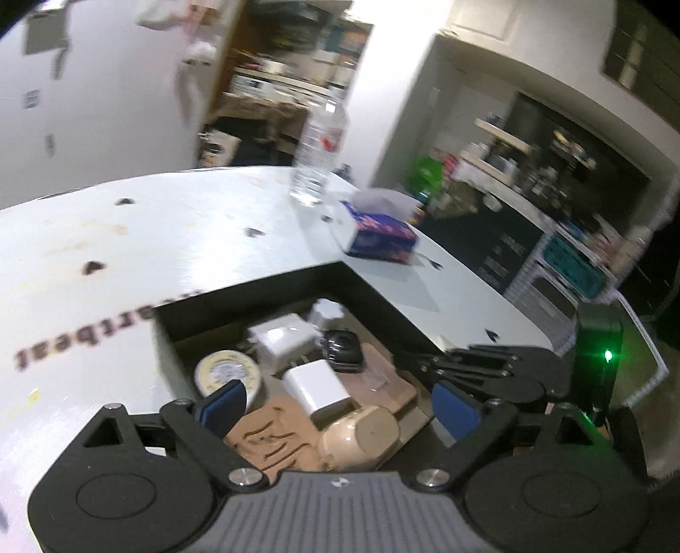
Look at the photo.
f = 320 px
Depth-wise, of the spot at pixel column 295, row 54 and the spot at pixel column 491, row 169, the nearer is the spot at pixel column 491, row 169.
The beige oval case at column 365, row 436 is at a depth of 0.193 m.
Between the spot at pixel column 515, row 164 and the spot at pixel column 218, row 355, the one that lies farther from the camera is the spot at pixel column 515, row 164.
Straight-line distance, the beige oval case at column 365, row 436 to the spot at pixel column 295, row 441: 0.051 m.
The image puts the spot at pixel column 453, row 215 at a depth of 1.587 m.
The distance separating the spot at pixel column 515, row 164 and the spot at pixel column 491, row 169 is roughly 0.137 m.
